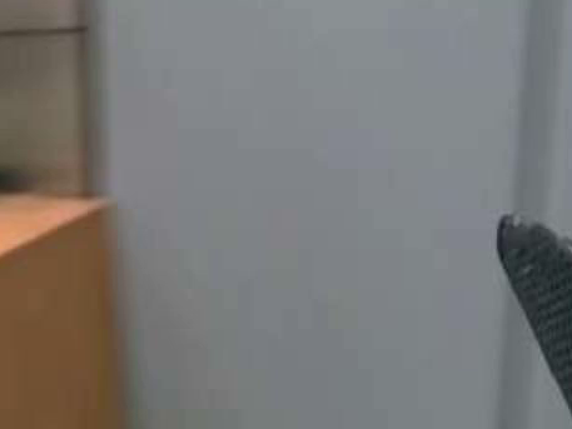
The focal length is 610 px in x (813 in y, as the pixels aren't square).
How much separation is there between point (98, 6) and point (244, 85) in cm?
22.7

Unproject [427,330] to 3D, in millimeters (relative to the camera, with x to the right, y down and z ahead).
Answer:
(168, 108, 790)

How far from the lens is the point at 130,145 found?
33.09 inches

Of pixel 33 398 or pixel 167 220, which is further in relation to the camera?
pixel 167 220

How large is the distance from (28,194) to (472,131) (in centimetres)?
62.7

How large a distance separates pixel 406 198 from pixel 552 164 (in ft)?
0.510

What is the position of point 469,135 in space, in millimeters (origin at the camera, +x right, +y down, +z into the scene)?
(204, -67, 739)

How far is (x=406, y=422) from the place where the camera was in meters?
0.816

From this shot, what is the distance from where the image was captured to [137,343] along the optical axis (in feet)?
2.928

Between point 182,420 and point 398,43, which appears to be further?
point 182,420

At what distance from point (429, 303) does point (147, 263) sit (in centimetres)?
38.4

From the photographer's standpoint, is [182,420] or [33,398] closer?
[33,398]

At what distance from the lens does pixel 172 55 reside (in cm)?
80.4

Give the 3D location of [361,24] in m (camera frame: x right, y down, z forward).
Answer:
(0.084, -0.168, 0.744)

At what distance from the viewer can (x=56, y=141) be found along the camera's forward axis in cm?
86.6

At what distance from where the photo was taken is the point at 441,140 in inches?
29.44

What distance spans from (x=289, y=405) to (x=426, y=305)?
211 mm

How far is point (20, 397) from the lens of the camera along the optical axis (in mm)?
681

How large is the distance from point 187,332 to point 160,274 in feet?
0.240

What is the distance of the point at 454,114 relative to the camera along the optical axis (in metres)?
0.739

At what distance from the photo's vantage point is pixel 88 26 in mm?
823
